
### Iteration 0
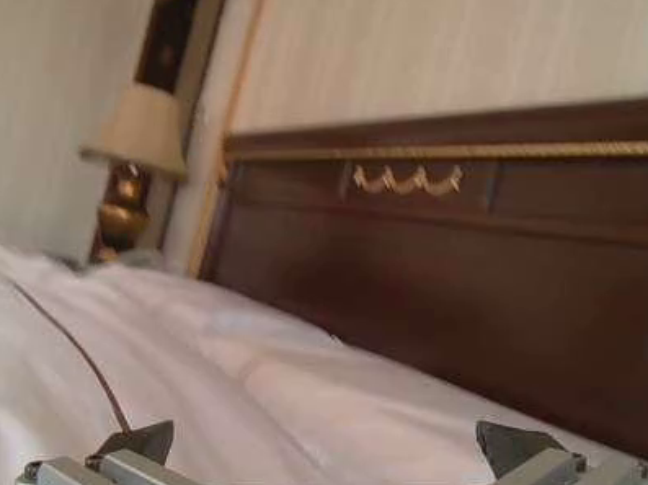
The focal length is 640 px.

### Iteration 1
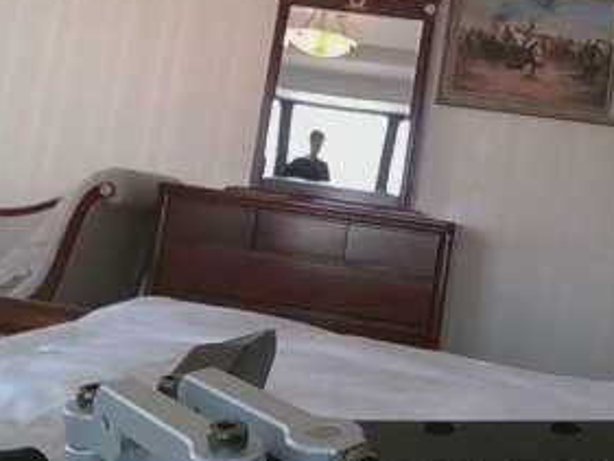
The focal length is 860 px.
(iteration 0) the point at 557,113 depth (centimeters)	113
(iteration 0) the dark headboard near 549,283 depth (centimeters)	108
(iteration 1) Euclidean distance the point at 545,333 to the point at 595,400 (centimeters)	227
